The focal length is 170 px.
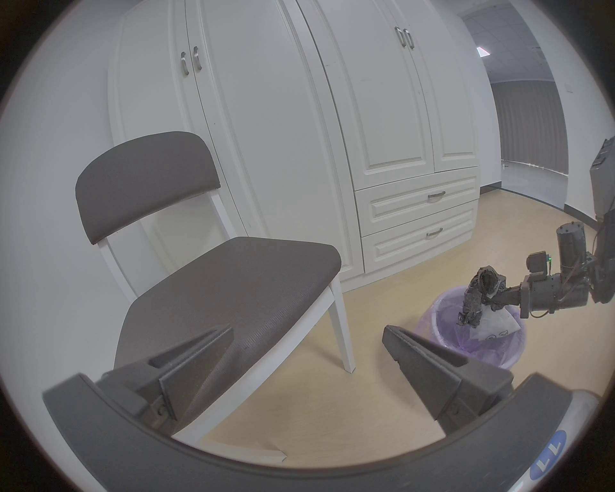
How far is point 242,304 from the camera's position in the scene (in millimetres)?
191

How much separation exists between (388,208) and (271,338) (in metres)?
0.616

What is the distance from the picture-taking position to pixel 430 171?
1.832ft

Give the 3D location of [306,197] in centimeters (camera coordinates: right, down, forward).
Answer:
(-0.2, -16.4, 54.0)

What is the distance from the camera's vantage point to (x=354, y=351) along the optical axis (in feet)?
1.617

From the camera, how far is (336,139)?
0.473 meters

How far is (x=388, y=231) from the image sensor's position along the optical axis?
643mm

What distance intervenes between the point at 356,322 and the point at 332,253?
1.557 feet

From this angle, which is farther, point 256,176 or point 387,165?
point 387,165

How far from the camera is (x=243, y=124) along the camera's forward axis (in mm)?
411

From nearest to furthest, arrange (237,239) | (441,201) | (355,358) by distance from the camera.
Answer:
(237,239) → (355,358) → (441,201)

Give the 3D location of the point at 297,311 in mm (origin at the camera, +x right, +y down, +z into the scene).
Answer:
(-11, 73, 178)

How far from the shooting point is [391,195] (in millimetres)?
577

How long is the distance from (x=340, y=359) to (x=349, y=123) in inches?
30.52

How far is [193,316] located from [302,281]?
15.6 centimetres

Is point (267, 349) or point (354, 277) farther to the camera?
point (354, 277)

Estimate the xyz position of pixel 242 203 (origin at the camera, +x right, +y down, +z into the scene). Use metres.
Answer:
(-0.211, -0.141, 0.514)

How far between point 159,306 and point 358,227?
0.626 meters

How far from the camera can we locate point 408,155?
1.715ft

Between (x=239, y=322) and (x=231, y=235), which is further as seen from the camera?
(x=231, y=235)

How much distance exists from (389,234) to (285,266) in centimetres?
55.7

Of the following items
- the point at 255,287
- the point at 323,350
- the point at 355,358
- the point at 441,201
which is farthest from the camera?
the point at 441,201

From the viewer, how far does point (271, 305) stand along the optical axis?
0.179 metres
